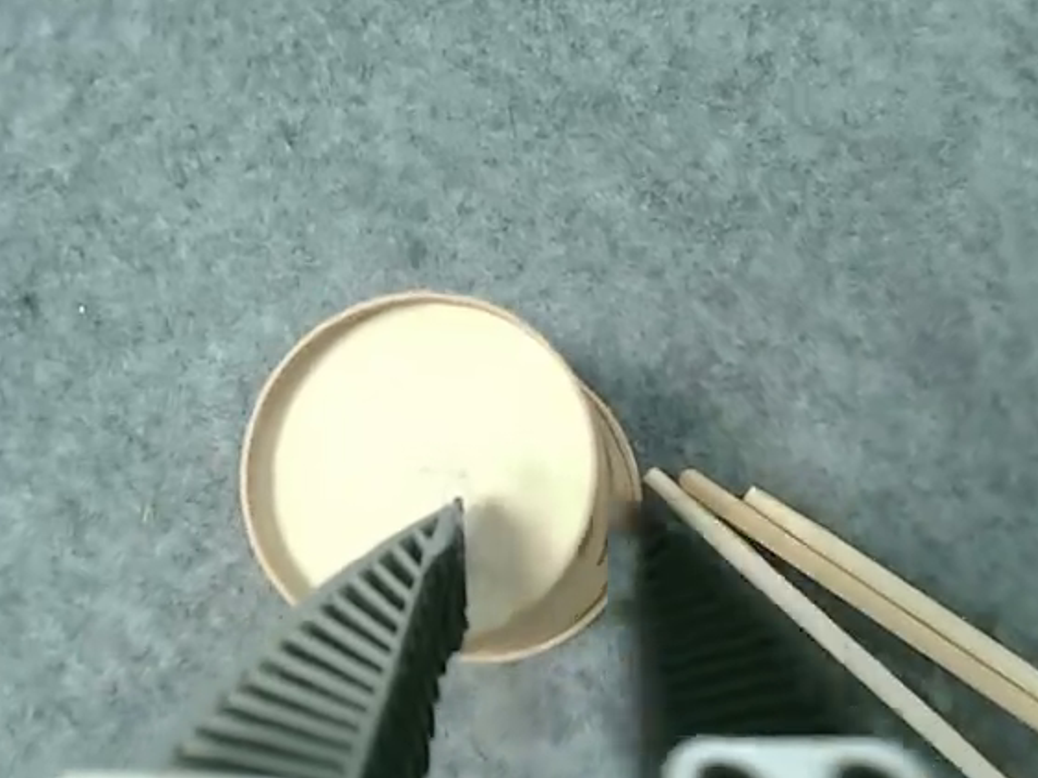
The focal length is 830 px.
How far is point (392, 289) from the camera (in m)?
0.205
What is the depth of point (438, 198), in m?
0.207
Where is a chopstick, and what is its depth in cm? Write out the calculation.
Location: (854, 577)
Edge pixels: (907, 641), (933, 602)
Apparent size = √((933 - 907)² + (641 - 602)²) = 47 px
Real size ≈ 1.0 cm
Distance from the camera = focal length × real size / apparent size = 830 × 1.0 / 47 = 17.7 cm
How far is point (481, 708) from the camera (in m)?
0.193
